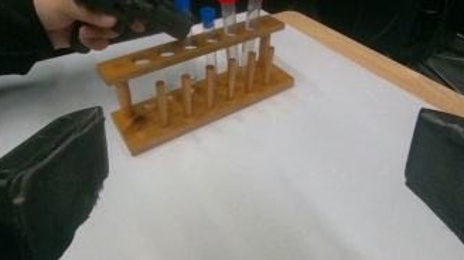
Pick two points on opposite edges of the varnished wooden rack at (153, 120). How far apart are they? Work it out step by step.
Actual size ≈ 19.5 cm
Edge pixels: (121, 107), (271, 63)
Apparent size = √((271 − 121)² + (107 − 63)²) = 156 px
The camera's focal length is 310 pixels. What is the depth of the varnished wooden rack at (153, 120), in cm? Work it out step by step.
Distance from the camera = focal length × actual size ÷ apparent size = 310 × 19.5 ÷ 156 = 38.8 cm
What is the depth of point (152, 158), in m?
0.333
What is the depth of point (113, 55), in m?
0.503
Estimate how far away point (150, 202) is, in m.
0.290
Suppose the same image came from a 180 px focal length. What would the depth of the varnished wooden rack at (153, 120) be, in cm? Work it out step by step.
Distance from the camera = focal length × actual size ÷ apparent size = 180 × 19.5 ÷ 156 = 22.5 cm
